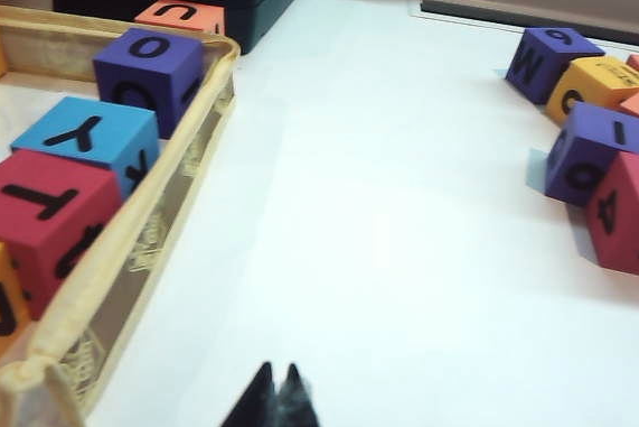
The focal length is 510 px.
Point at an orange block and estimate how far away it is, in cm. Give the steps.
Location: (181, 15)
Endpoints: (146, 9), (223, 20)
Size in pixels = sqrt((223 - 146)^2 + (20 - 9)^2) = 78 px
True size ≈ 5.7 cm
Distance from the camera = focal length * true size / size in pixels = 510 * 5.7 / 78 = 37.3 cm
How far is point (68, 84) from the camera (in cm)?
37.9
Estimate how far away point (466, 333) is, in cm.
24.9
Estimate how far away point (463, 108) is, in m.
0.429
